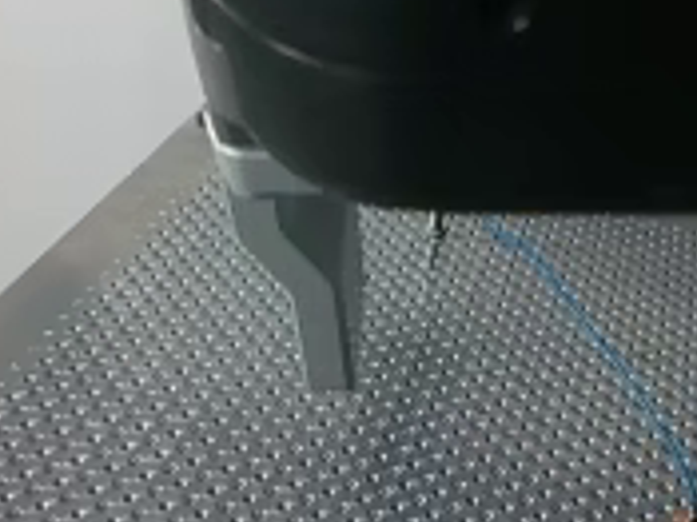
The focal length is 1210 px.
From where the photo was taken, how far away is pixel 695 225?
1.011m

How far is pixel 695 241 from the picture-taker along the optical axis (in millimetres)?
987

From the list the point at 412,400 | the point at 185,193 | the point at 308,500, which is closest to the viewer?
the point at 308,500

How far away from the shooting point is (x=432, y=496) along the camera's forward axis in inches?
27.08

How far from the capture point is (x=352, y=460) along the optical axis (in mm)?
712

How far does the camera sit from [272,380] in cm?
77.5

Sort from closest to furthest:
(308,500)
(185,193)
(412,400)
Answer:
(308,500)
(412,400)
(185,193)

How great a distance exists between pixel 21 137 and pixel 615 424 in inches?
49.14

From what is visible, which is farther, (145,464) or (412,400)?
(412,400)

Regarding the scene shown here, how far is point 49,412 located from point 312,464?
0.519 feet

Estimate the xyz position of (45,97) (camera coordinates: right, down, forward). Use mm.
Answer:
(-417, -226, 1754)

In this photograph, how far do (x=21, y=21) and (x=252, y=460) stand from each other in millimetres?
1154

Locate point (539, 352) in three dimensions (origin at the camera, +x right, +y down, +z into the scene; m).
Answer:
(0.131, 0.063, 0.824)

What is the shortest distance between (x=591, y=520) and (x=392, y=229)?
0.351 meters

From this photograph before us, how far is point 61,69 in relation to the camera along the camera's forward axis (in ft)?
5.648

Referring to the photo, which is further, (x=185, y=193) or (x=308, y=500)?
(x=185, y=193)

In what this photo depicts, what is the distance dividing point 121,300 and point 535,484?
314 millimetres

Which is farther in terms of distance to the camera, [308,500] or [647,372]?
[647,372]

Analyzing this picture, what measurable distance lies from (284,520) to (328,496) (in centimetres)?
3.2

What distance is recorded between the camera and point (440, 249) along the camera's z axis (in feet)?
3.082

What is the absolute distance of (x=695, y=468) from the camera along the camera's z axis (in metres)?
0.724

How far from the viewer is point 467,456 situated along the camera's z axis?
0.721m

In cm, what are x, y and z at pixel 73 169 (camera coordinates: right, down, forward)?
(-39.1, -13.0, 180.0)
